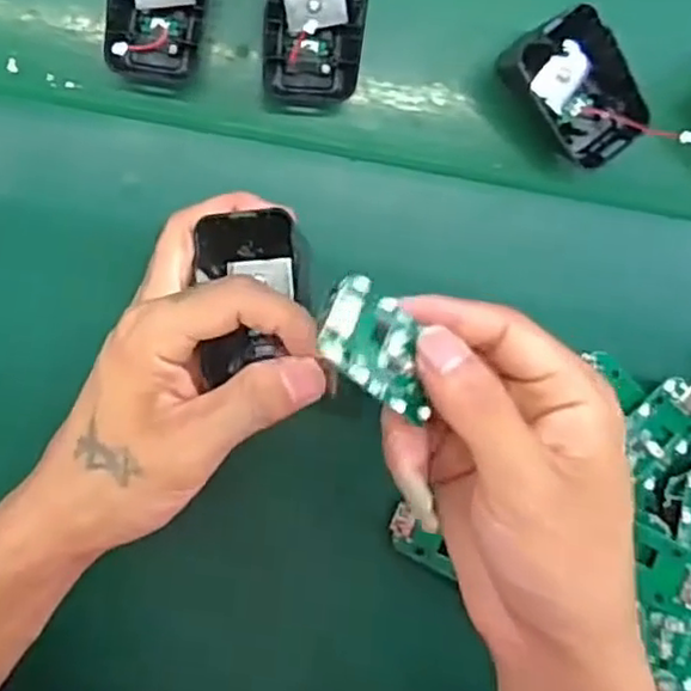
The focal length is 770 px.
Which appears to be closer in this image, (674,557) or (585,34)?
(585,34)

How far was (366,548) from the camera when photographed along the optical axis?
0.38 metres

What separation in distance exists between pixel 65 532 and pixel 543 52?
279 mm

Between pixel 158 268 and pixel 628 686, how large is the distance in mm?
217

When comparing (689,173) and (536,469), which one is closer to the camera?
(536,469)

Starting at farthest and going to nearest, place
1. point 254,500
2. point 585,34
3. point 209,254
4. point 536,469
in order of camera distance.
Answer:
point 254,500
point 585,34
point 209,254
point 536,469

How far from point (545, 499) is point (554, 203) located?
0.568ft

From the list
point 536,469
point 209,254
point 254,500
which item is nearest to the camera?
point 536,469

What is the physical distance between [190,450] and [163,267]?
73 mm

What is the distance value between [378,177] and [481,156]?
0.176 ft

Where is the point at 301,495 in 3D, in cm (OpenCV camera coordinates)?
(-2.2, 6.5, 37.7)

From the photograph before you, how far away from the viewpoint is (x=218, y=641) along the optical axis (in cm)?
37.3

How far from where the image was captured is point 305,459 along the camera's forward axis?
1.231ft

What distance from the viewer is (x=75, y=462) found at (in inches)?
11.03

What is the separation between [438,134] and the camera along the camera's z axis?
363 millimetres

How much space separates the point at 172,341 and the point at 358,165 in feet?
0.43

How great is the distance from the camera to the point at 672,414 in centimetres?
38.3

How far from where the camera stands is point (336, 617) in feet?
1.26

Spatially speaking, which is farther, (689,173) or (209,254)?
(689,173)

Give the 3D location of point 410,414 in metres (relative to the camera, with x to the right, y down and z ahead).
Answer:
(0.021, 0.021, 0.287)

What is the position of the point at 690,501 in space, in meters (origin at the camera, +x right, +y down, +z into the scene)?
(0.149, 0.062, 0.383)

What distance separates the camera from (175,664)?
368 mm

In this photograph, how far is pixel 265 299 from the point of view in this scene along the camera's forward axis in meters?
0.28
